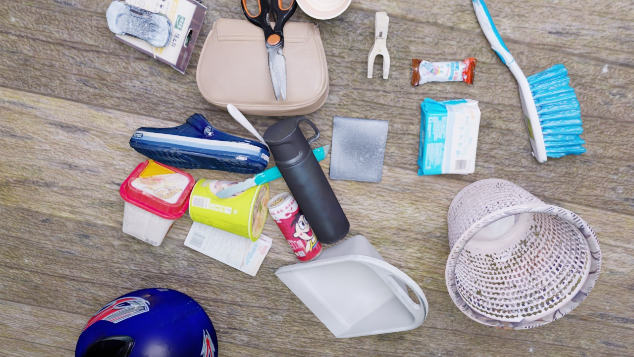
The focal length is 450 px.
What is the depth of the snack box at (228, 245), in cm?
90.2
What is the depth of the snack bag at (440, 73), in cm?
74.0
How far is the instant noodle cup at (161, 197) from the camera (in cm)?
83.4
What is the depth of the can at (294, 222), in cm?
86.3
